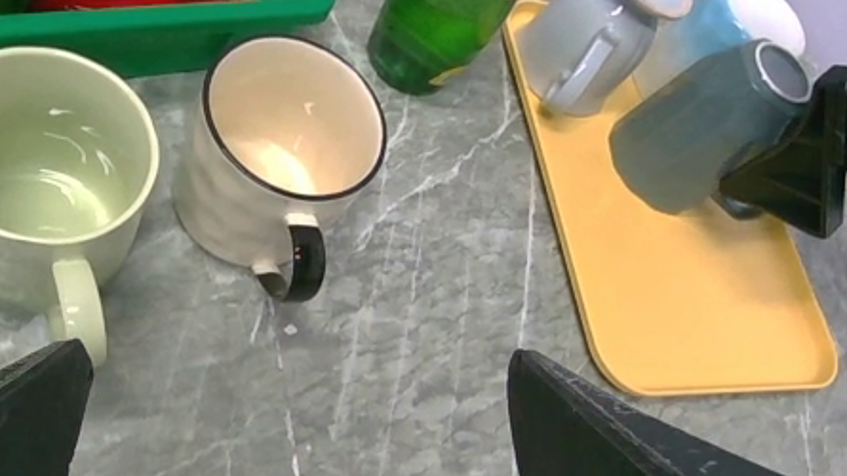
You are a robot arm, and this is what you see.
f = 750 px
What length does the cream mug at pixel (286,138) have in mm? 114 mm
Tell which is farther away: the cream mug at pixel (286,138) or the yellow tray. the yellow tray
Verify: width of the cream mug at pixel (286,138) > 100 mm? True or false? false
